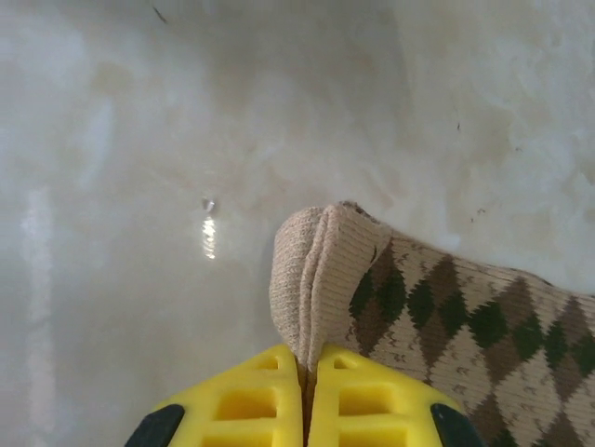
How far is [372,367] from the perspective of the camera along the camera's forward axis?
0.256ft

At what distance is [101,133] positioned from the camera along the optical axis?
0.367 feet

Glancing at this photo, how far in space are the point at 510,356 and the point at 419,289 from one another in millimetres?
43

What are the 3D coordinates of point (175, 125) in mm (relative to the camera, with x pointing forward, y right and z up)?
(118, -40, 33)

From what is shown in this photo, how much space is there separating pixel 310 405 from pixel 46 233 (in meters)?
0.087

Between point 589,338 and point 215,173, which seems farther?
point 589,338

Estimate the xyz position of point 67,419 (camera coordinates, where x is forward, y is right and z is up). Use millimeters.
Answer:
(97, -62, -52)

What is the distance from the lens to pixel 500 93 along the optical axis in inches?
6.28

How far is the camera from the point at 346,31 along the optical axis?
14.3 centimetres

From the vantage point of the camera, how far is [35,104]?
0.354 feet

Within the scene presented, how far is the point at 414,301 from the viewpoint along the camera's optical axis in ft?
0.409

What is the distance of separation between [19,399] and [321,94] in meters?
0.131

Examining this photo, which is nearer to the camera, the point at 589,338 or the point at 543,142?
the point at 589,338

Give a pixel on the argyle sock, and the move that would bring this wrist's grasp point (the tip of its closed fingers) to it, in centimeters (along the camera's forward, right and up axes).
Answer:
(437, 307), offset (3.4, 4.8, 0.7)

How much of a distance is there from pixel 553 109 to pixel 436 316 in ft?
0.387

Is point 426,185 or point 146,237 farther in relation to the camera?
point 426,185

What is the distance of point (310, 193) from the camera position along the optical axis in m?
0.127

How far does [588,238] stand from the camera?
0.160 meters
